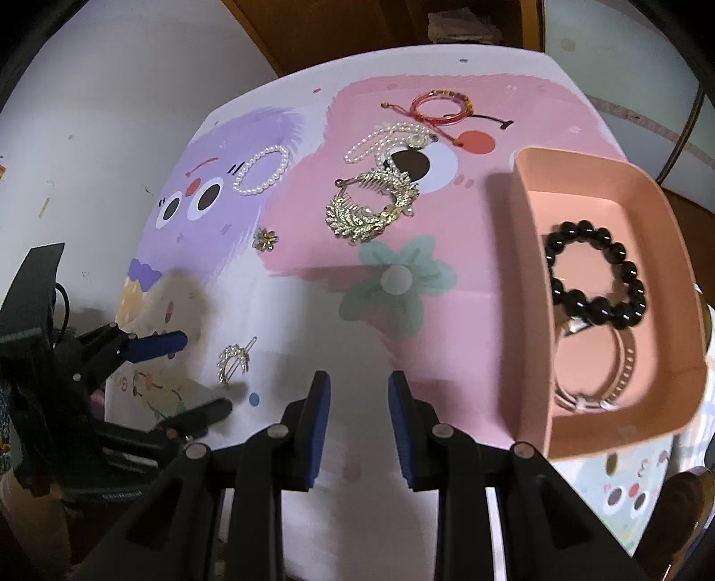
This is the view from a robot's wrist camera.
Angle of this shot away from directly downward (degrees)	27
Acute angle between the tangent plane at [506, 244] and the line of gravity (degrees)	90
